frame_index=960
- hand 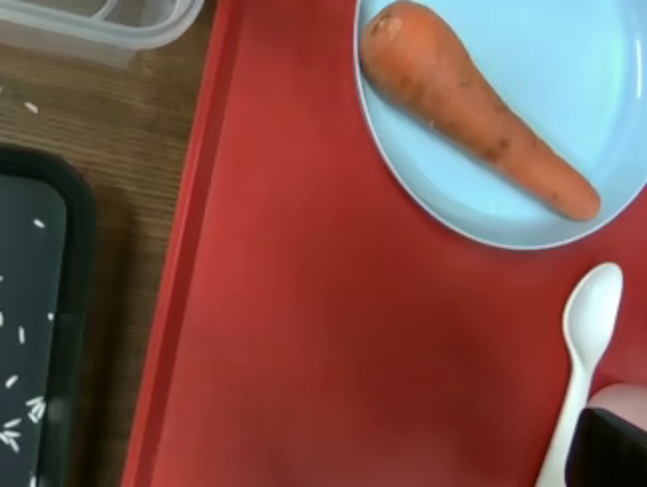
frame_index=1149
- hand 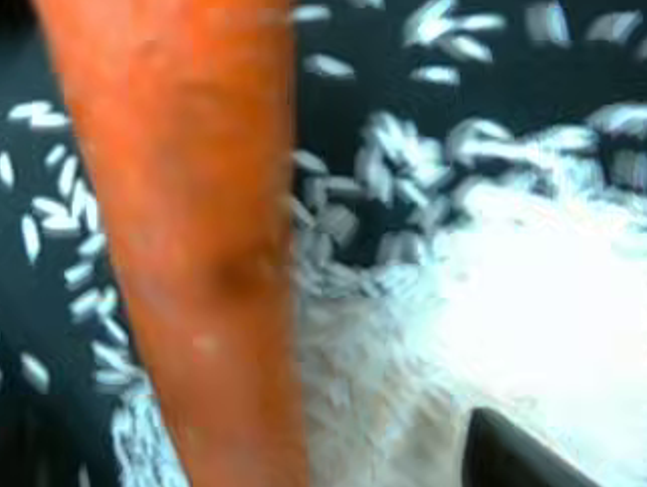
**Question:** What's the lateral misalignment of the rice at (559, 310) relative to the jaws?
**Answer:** Right 5.7 cm.

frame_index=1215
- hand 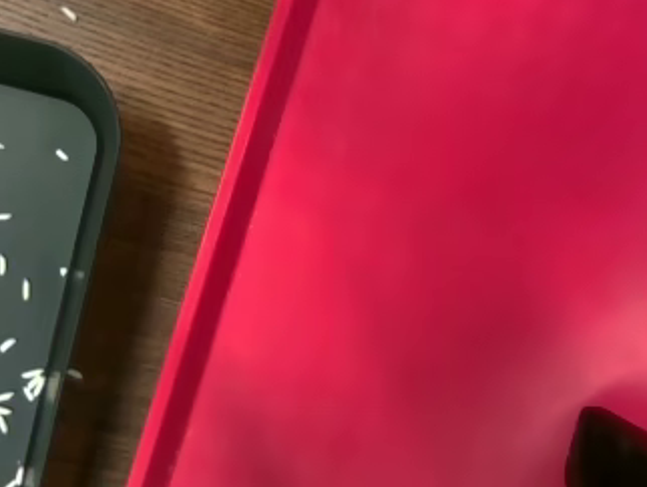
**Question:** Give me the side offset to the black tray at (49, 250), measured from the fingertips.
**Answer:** Left 6.9 cm.

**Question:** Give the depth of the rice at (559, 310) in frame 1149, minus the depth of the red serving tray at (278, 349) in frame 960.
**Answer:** -17.6 cm.

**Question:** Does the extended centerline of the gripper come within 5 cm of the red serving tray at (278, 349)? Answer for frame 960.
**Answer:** No.

